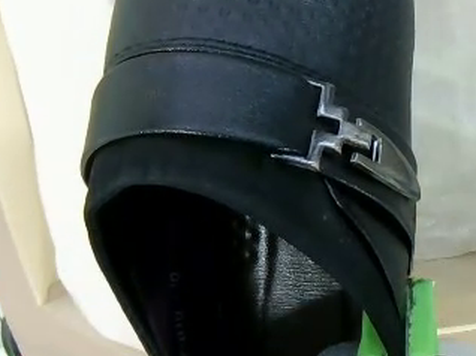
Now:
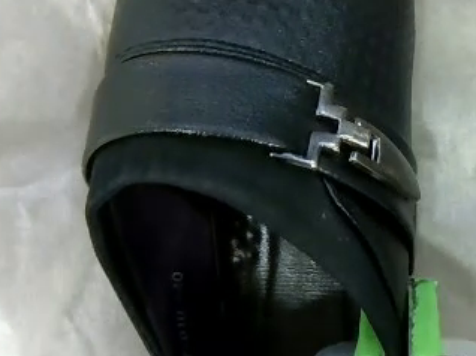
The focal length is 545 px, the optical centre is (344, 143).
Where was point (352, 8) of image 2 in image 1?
moved
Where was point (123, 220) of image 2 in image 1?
on the gripper
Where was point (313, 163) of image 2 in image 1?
moved
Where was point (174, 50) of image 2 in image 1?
moved
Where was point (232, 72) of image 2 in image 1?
moved
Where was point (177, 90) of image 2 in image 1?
moved
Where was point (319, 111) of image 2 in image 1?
moved
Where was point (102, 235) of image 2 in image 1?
on the gripper
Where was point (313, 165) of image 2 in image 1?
moved
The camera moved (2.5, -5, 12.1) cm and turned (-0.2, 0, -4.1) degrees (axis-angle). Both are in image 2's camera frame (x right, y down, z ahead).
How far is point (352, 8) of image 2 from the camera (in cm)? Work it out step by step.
Match in image 1: it moved, so can't triangulate
Depth by eye: about 13.5 cm
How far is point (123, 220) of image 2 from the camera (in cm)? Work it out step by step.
Match in image 1: it moves with the camera, so can't triangulate
Depth by eye: about 12.6 cm
